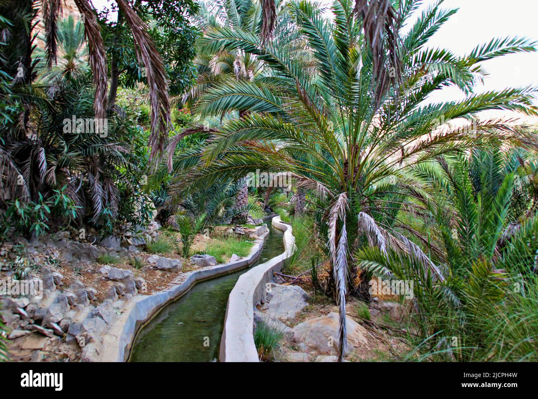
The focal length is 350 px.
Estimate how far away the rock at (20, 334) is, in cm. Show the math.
Opposite edges: (7, 338), (30, 331)
Actual span: about 27.7 cm
Span in the image = sqrt((30 - 7)^2 + (338 - 331)^2) = 24 px
Depth = focal length * actual span / span in the image = 350 * 27.7 / 24 = 404.0 cm
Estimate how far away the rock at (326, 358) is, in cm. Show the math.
Opposite edges: (315, 358), (337, 358)
Actual span: about 26.7 cm
Span in the image = 337 - 315 = 22 px
Depth = focal length * actual span / span in the image = 350 * 26.7 / 22 = 424.8 cm
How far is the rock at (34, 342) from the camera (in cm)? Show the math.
Opposite edges: (20, 348), (49, 338)
Actual span: about 34.8 cm
Span in the image = sqrt((49 - 20)^2 + (348 - 338)^2) = 31 px
Depth = focal length * actual span / span in the image = 350 * 34.8 / 31 = 392.9 cm
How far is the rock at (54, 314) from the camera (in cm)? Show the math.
Opposite edges: (60, 303), (46, 325)
Actual span: about 33.4 cm
Span in the image = sqrt((60 - 46)^2 + (325 - 303)^2) = 26 px
Depth = focal length * actual span / span in the image = 350 * 33.4 / 26 = 449.6 cm
